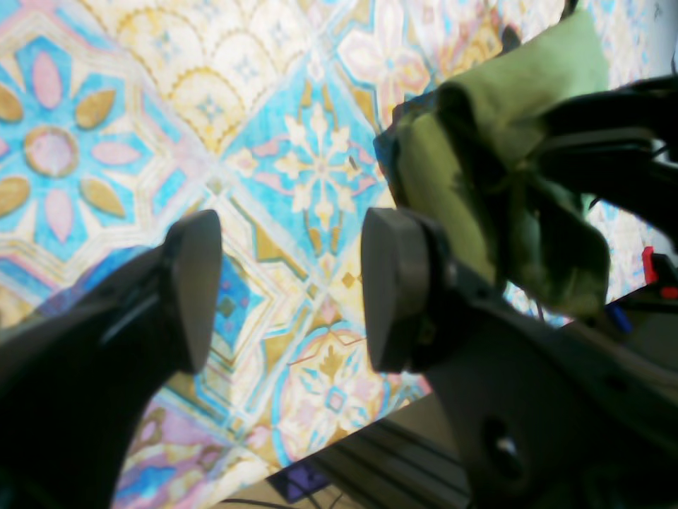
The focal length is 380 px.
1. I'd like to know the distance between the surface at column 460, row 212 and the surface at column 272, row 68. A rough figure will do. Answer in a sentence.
The real-world distance between the surface at column 460, row 212 and the surface at column 272, row 68 is approximately 140 mm.
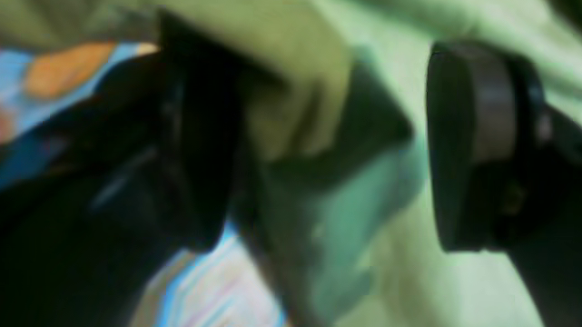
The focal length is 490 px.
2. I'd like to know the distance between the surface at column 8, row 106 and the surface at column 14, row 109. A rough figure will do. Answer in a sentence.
The real-world distance between the surface at column 8, row 106 and the surface at column 14, row 109 is approximately 1 mm.
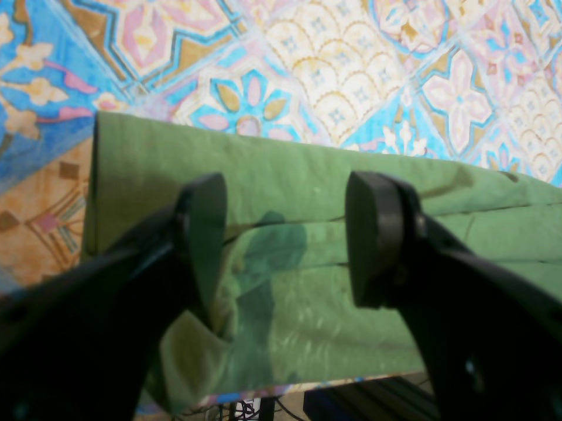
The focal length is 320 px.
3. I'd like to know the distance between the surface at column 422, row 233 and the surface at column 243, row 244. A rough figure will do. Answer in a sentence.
The real-world distance between the surface at column 422, row 233 and the surface at column 243, row 244 is approximately 89 mm.
